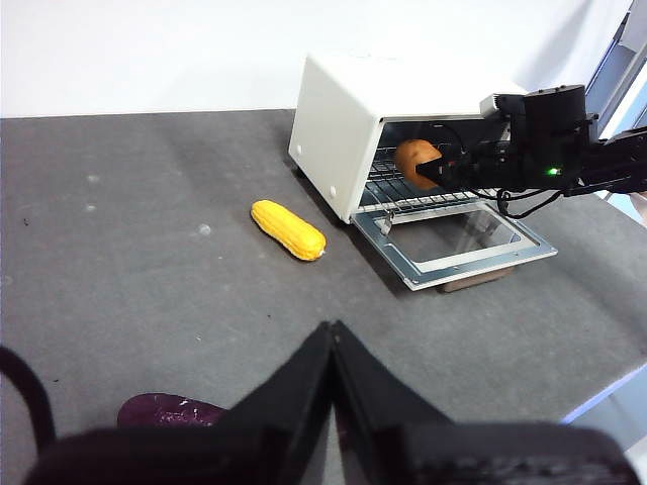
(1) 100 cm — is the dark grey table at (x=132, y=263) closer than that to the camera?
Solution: yep
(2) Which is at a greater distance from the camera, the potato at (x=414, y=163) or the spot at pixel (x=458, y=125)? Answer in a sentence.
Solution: The spot at pixel (x=458, y=125) is more distant.
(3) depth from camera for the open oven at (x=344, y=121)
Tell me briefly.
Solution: About 62.8 cm.
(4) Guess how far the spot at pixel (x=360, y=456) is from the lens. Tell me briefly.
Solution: About 8.3 cm.
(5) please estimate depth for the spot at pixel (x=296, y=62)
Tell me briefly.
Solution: 93.1 cm.
